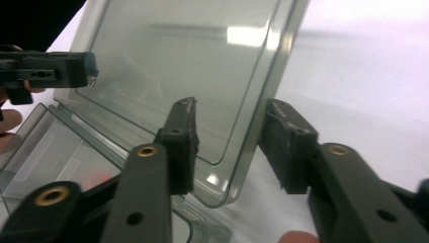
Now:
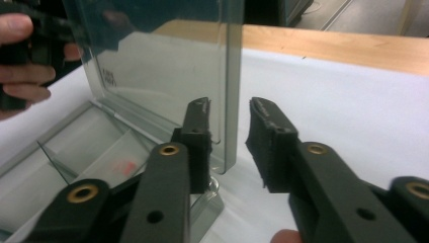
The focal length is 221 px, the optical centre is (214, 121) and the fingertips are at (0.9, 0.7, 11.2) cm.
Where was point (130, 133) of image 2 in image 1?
[95, 144]
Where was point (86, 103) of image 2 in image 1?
[39, 107]
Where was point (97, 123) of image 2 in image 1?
[55, 133]
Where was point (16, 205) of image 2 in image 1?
out of view
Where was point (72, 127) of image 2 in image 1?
[30, 142]
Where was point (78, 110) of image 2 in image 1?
[31, 120]
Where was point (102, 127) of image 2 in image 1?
[60, 137]
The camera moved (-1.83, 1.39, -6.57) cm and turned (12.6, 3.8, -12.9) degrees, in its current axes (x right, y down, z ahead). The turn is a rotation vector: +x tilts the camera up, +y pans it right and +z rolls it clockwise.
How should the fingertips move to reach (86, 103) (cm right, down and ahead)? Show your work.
In image 1: (39, 107)
Lens distortion: small
Corrected for the turn = (39, 107) rotated by (-12.6, -3.8, 12.9) degrees = (18, 113)
Shift in x = 18 - 86 = -68 px
Pixels from centre = 18 - 214 = -196 px
Depth = (focal length * move right - pixels from centre * move ahead) / shift = (221 * (-1.83) - (-196) * (-6.57)) / (-68) = (-404.43 - 1287.72) / (-68) = -1692.15 / (-68) = 24.9 cm
Right of the camera = (x - centre x) * depth / focal length = (86 - 214) * 24.9 / 221 = -14.4 cm
Down from the camera = (y - centre y) * depth / focal length = (103 - 121) * 24.9 / 221 = -2.0 cm
Offset = (right, down, depth) - fingertips = (-14.4, -2.0, 24.9) - (0.9, 0.7, 11.2) = (-15.3, -2.7, 13.7) cm
Would closing now pinch that exact spot? no
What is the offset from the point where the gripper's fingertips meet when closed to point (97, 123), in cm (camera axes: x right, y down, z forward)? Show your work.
In image 1: (55, 133)
Lens distortion: small
Corrected for the turn = (55, 133) rotated by (-12.6, -3.8, 12.9) degrees = (24, 144)
Shift in x = 24 - 97 = -73 px
Pixels from centre = 24 - 214 = -190 px
Depth = (focal length * move right - pixels from centre * move ahead) / shift = (221 * (-1.83) - (-190) * (-6.57)) / (-73) = (-404.43 - 1248.3) / (-73) = -1652.73 / (-73) = 22.6 cm
Right of the camera = (x - centre x) * depth / focal length = (97 - 214) * 22.6 / 221 = -12.0 cm
Down from the camera = (y - centre y) * depth / focal length = (123 - 121) * 22.6 / 221 = 0.2 cm
Offset = (right, down, depth) - fingertips = (-12.0, 0.2, 22.6) - (0.9, 0.7, 11.2) = (-12.9, -0.5, 11.4) cm
Would closing now pinch that exact spot? no
